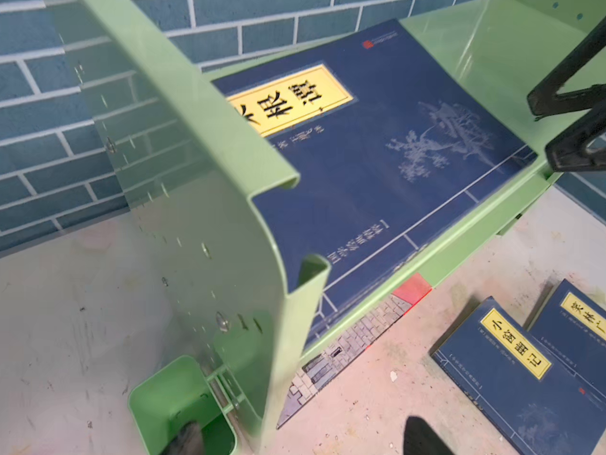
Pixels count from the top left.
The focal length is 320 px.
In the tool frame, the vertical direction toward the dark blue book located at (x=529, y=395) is down.
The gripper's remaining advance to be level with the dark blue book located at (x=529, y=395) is 0.217m.
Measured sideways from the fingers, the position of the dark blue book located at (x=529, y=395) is 0.289m to the right.
